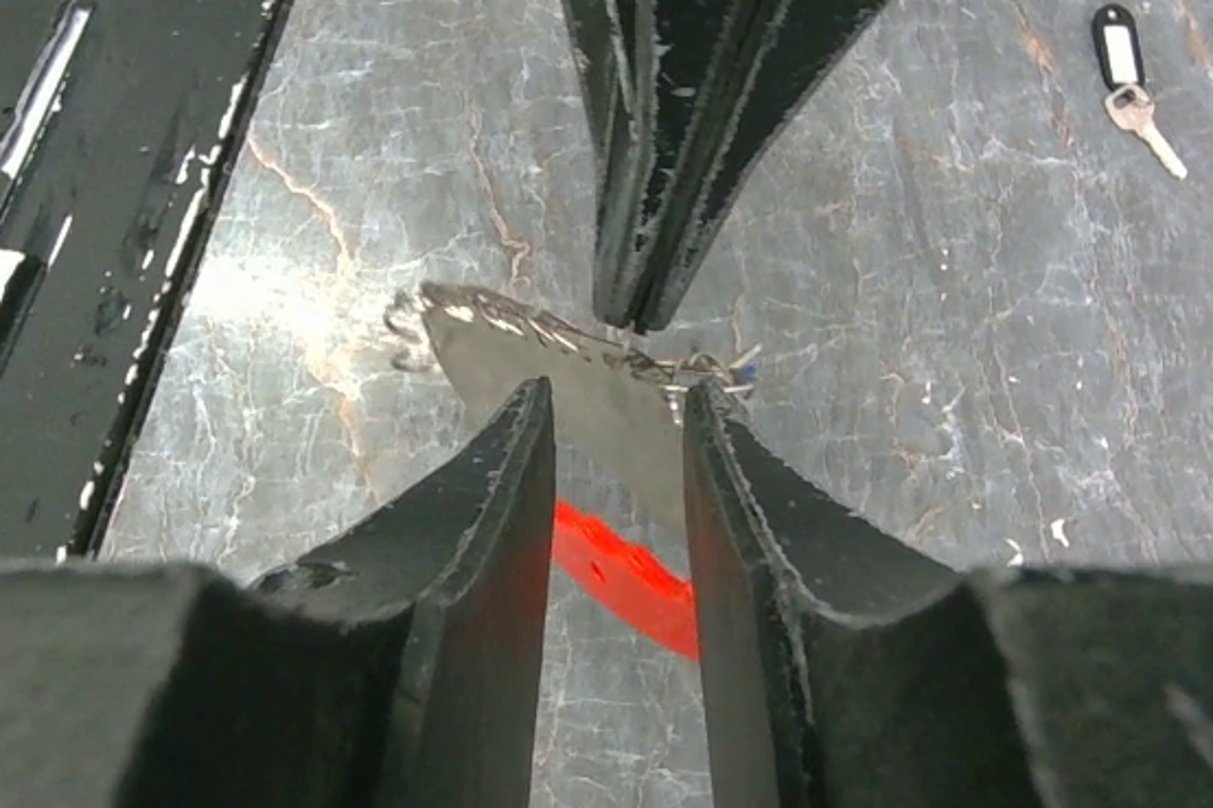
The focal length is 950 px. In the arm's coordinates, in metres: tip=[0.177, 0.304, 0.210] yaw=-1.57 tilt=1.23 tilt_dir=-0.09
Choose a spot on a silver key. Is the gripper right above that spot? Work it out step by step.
Silver key: pixel (1133, 106)
Spot straight below the gripper: (481, 516)
Offset right in the picture ≈ 0.306 m
Offset up in the picture ≈ 0.202 m
Picture right, in the arm's axes = (cos(yaw), sin(yaw)) = (cos(-1.57), sin(-1.57)) = (0.001, -1.000)
Picture up, in the arm's axes = (-sin(yaw), cos(yaw)) = (1.000, 0.001)
Move = offset right × picture right + offset up × picture up = 0.306 × (0.001, -1.000) + 0.202 × (1.000, 0.001) = (0.202, -0.306) m
New position = tip + move = (0.177, 0.304) + (0.202, -0.306) = (0.379, -0.002) m
Distance to move = √(0.202² + (-0.306)²) = 0.367 m
Lined up (within 0.02 m)? 0.367 ≥ 0.02, so no
